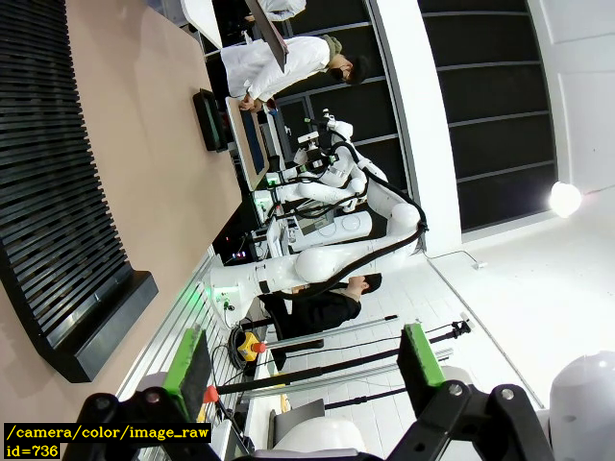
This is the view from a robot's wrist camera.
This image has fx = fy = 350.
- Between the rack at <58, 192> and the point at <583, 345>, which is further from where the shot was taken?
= point at <583, 345>
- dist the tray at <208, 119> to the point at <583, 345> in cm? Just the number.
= 367.9
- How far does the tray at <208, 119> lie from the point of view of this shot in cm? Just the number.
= 88.4
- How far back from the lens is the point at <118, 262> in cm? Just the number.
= 35.7
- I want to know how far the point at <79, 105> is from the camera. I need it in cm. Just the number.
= 32.6
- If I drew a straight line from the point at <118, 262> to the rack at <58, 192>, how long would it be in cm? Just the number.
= 11.3
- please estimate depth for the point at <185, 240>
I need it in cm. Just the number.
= 64.2
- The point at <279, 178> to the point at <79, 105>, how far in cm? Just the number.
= 275.0
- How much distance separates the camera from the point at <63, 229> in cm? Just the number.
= 27.3
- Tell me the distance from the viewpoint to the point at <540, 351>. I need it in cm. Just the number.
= 274.4
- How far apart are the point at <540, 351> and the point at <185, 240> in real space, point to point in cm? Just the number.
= 346.6
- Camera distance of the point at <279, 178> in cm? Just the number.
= 305.2
